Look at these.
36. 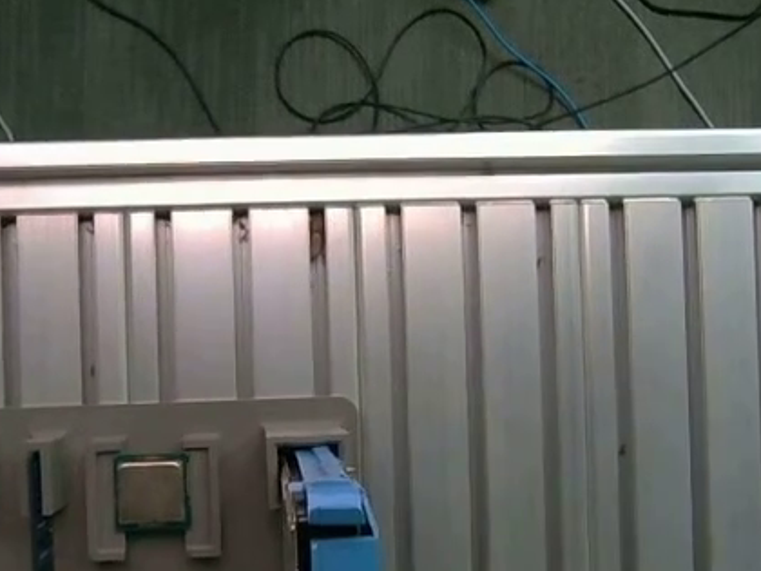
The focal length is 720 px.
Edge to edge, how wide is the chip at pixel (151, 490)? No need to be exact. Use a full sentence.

The breadth of the chip at pixel (151, 490) is about 0.03 m.

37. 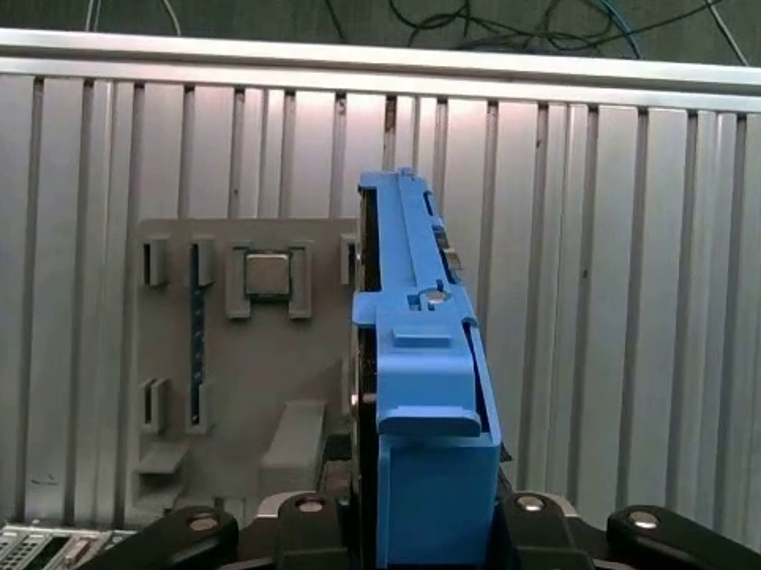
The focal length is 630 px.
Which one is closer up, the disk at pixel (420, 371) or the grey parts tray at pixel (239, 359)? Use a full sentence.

Of the two, the disk at pixel (420, 371) and the grey parts tray at pixel (239, 359), the one nearest the camera is the disk.

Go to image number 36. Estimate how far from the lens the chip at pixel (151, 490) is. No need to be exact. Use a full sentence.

Measured from the camera, the chip at pixel (151, 490) is 0.35 m away.

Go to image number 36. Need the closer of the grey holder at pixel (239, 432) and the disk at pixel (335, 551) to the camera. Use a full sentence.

In the comparison between the grey holder at pixel (239, 432) and the disk at pixel (335, 551), the closer to the camera is the disk.

